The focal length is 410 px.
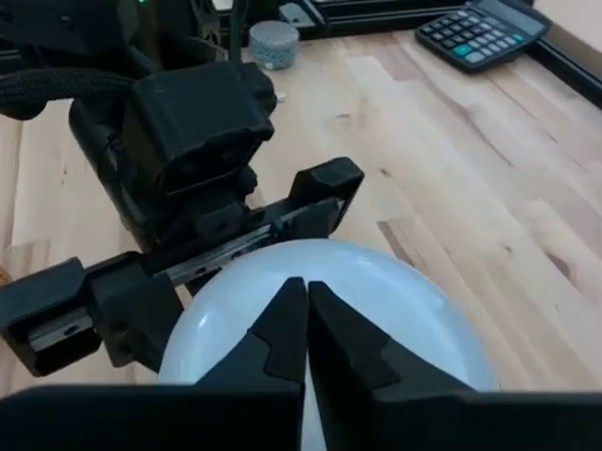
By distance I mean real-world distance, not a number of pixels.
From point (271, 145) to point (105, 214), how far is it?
13.0 centimetres

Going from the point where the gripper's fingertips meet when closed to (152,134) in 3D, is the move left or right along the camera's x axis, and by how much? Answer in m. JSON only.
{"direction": "left", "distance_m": 0.053}

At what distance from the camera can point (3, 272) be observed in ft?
0.691

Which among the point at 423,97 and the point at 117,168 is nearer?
the point at 117,168

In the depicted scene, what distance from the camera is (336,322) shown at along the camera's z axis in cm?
8.0

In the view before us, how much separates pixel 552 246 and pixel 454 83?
0.546ft

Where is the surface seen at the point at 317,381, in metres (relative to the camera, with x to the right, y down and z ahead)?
(0.003, 0.033, 0.087)

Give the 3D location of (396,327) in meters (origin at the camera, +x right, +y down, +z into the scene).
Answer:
(0.025, 0.027, 0.109)

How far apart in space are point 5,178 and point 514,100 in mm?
415

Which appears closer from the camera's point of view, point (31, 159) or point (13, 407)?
point (13, 407)

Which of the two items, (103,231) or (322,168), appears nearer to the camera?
(322,168)

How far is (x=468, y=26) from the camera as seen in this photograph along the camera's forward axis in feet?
1.277

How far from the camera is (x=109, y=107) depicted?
17.0 cm

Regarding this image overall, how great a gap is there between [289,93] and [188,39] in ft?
0.559

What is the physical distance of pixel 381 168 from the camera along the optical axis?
31.2cm

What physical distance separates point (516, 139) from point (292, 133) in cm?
18.5

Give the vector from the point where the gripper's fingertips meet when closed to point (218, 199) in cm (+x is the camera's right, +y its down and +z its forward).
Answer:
(-3.8, -3.0, 6.5)

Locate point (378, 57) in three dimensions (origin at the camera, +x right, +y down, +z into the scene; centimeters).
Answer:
(7.0, -15.6, 38.1)

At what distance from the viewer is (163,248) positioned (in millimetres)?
167

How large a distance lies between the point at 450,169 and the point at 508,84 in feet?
0.426

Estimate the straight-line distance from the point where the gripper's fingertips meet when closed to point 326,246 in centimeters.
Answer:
2.1

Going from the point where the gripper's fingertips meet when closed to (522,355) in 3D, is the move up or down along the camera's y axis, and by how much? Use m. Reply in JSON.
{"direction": "down", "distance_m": 0.059}

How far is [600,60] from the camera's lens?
400 mm

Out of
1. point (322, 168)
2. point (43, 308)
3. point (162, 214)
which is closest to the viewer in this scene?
point (43, 308)

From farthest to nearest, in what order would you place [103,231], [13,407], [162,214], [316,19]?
1. [316,19]
2. [103,231]
3. [162,214]
4. [13,407]

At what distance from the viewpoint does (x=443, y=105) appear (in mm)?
357

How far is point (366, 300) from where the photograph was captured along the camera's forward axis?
0.370 ft
